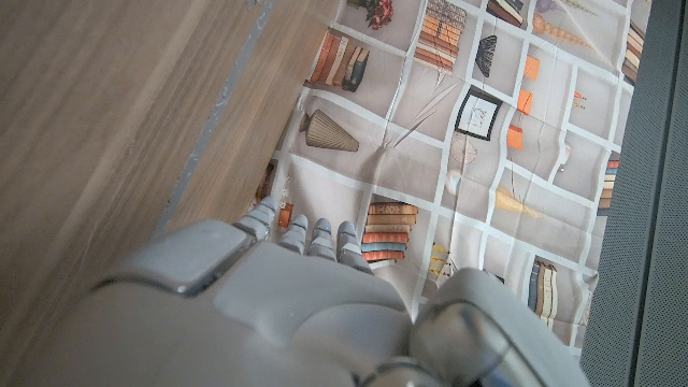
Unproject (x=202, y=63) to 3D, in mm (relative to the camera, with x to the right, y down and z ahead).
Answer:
(-115, -101, 189)

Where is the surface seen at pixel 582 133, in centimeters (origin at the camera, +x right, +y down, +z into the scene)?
(63.5, -17.1, 64.9)

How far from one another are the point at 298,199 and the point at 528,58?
0.70 meters

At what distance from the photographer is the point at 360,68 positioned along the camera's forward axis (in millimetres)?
556

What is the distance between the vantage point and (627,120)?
2.221 ft

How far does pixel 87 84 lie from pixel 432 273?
0.55m

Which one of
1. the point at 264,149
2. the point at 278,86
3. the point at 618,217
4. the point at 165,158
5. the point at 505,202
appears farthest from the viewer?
the point at 618,217

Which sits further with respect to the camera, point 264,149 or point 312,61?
point 312,61

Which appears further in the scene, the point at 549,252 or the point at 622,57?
the point at 622,57

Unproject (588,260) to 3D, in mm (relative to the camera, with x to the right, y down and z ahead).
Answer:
(633, 143, 629)

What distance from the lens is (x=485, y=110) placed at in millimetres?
607

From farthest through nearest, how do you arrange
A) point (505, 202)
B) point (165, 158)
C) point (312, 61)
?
1. point (505, 202)
2. point (312, 61)
3. point (165, 158)

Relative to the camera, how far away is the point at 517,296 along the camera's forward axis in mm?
590

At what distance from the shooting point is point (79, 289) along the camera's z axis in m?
0.16

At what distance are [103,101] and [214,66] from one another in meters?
0.10

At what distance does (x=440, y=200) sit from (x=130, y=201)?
1.700 feet

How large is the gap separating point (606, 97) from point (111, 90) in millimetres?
1034

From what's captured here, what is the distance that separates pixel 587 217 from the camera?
0.63 metres

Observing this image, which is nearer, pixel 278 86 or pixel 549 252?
pixel 278 86

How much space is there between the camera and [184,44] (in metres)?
0.16

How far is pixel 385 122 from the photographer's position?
0.56 m

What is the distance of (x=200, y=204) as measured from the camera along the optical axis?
276 mm

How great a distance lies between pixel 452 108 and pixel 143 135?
61.1cm
